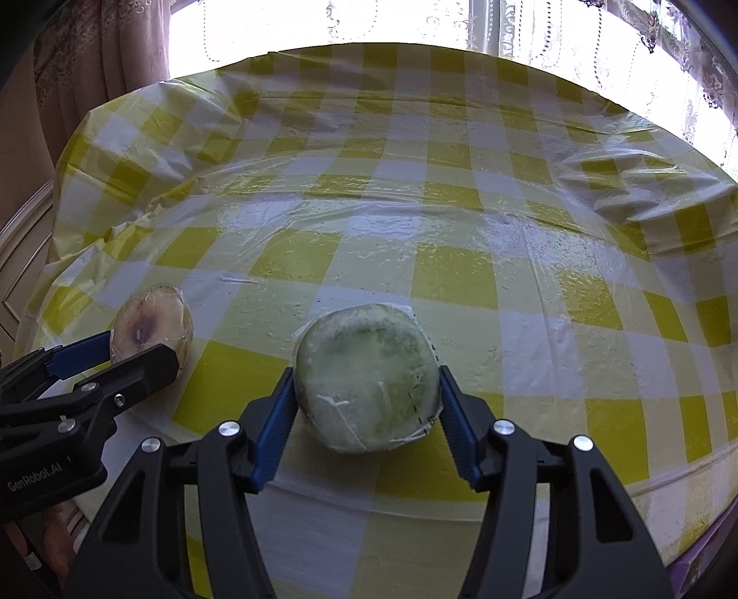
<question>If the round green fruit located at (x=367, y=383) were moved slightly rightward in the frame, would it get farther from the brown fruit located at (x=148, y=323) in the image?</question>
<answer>yes</answer>
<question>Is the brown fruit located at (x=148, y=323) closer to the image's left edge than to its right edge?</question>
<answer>yes</answer>
